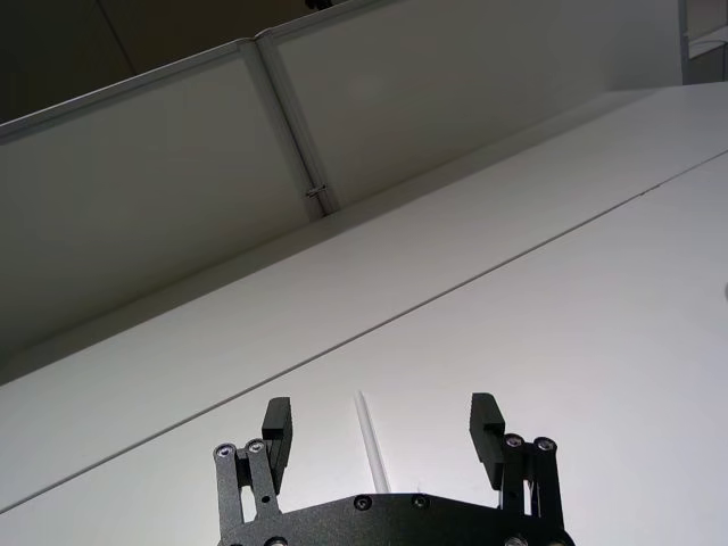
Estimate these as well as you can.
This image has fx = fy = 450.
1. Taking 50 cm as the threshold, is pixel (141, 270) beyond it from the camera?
Yes
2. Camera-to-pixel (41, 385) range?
54.5 cm
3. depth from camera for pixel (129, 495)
32.6 cm
